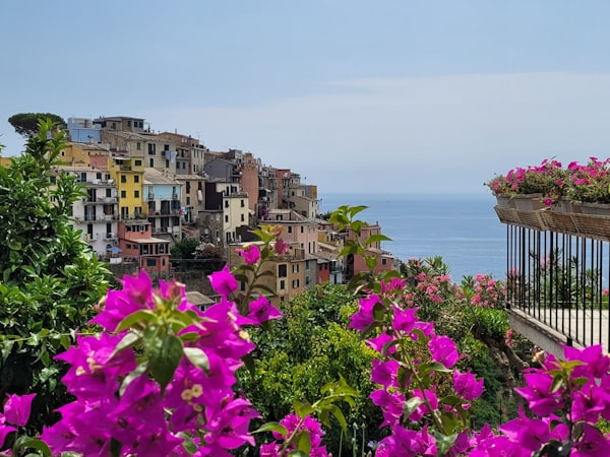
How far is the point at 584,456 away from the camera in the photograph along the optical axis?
921 mm

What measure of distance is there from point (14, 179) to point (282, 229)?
2.13 meters

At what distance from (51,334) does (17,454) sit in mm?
1363

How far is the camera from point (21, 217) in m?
3.08

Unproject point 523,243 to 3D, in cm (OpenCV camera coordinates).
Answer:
(131, 9, 445)

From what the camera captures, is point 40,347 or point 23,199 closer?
point 40,347

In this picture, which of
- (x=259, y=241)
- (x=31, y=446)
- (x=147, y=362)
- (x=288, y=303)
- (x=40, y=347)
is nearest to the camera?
(x=147, y=362)

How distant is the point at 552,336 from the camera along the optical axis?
3813mm

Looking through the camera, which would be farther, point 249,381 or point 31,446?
point 249,381

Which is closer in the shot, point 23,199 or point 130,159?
point 23,199

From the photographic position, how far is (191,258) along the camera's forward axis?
5134 centimetres

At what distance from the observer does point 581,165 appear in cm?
372

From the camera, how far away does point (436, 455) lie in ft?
3.85

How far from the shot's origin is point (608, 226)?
3406 millimetres

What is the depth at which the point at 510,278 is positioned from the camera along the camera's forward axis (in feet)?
16.1

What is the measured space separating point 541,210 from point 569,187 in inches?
14.3

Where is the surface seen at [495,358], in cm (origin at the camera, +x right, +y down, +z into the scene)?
(182, 125, 710)

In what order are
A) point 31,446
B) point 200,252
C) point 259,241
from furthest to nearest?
point 200,252
point 259,241
point 31,446

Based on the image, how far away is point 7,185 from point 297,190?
7378 centimetres

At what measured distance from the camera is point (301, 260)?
37.2 meters

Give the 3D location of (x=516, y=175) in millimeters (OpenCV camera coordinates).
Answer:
(1238, -312, 4332)

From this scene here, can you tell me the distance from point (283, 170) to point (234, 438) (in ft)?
251

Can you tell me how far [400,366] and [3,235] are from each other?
2.22 m
